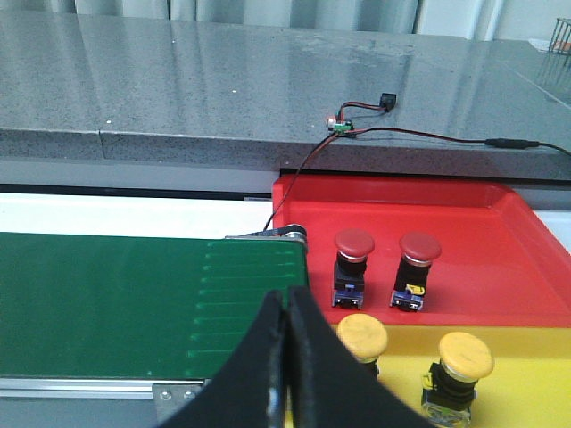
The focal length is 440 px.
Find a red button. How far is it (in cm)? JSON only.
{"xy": [419, 245], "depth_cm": 41.1}
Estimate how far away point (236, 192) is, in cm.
60.6
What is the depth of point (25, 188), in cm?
59.2
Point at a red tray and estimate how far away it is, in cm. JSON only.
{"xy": [500, 272], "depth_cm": 50.6}
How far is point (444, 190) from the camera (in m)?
0.595
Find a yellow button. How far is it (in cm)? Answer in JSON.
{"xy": [465, 354], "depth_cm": 31.6}
